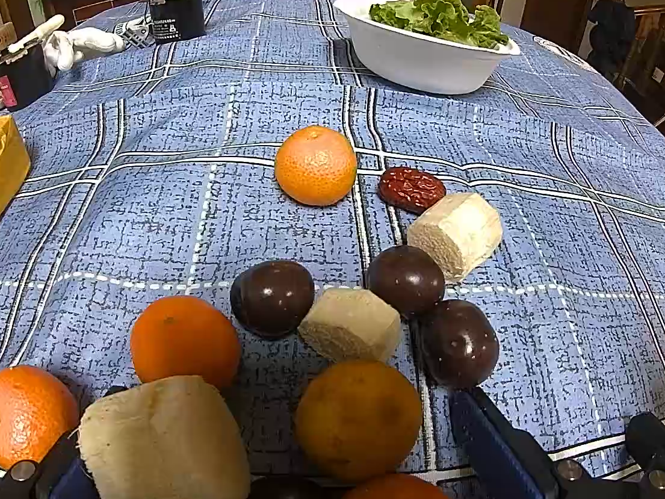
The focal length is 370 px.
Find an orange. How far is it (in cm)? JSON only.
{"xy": [316, 158], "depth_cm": 14.4}
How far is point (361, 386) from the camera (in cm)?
8.7
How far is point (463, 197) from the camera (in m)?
0.132
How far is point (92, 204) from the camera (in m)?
0.163
